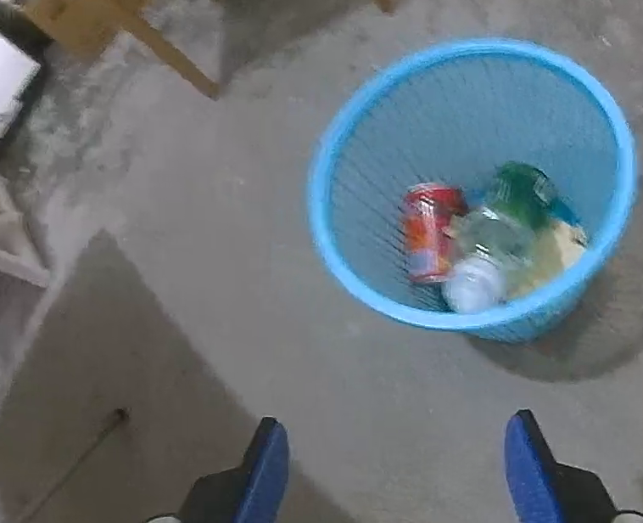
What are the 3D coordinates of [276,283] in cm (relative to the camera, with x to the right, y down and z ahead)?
(-6.1, 2.8, 69.5)

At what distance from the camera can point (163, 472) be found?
26.94 inches

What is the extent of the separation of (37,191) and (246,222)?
2.455 feet

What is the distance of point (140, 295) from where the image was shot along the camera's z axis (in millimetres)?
827

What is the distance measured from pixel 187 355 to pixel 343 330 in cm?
25.2

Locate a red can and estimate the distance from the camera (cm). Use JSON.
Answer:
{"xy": [430, 242], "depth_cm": 48.2}

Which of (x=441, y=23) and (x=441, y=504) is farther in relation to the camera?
(x=441, y=23)

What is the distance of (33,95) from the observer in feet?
4.658

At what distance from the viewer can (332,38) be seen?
825mm

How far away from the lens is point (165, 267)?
32.22 inches

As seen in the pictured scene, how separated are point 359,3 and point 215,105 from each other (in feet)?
1.021

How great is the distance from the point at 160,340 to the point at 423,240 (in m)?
0.466

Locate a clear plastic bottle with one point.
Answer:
(483, 259)

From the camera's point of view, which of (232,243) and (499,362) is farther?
(232,243)

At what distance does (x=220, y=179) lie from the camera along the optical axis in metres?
0.825

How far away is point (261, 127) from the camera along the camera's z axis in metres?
0.822

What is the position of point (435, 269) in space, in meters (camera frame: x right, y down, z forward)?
(0.105, 0.007, 0.474)

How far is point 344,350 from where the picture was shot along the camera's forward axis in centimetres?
61.1

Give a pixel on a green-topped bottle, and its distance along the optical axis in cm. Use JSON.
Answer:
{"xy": [517, 187], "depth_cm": 46.3}

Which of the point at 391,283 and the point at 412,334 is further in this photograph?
the point at 412,334
